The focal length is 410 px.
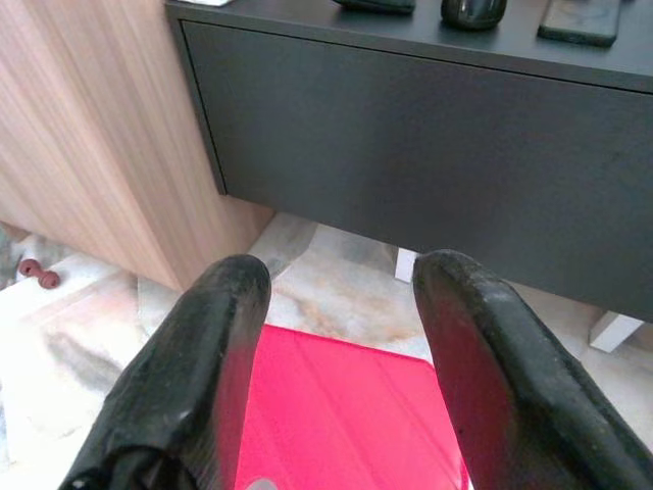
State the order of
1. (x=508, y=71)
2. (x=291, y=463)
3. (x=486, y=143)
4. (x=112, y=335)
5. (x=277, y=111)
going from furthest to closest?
(x=112, y=335)
(x=277, y=111)
(x=486, y=143)
(x=508, y=71)
(x=291, y=463)

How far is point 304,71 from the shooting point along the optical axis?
522mm

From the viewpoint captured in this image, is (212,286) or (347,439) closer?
(212,286)

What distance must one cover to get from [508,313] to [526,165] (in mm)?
482

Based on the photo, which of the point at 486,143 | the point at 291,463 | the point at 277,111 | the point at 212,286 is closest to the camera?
the point at 212,286

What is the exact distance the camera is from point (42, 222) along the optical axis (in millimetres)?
877

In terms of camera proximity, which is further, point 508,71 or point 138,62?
point 138,62

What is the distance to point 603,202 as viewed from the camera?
1.577 feet

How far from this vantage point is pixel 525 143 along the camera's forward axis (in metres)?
0.468

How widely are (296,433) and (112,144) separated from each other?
43.5cm

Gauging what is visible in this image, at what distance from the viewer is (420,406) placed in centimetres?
30.8

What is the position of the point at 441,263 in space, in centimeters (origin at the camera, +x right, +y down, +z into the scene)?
(2.6, 0.6, 9.0)

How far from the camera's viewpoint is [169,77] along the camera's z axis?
0.575m

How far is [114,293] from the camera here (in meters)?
0.931

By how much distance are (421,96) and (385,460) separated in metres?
0.384

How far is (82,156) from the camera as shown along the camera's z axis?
588 millimetres

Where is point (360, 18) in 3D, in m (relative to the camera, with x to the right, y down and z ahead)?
(0.043, -0.255, 0.478)

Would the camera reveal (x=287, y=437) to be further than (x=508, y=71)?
No

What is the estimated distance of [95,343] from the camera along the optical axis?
847mm

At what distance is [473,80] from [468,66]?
0.63 inches

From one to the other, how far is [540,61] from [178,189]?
20.78 inches

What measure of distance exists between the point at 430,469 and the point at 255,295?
0.853ft

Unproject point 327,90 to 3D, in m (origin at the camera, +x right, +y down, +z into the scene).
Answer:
(0.004, -0.189, 0.529)
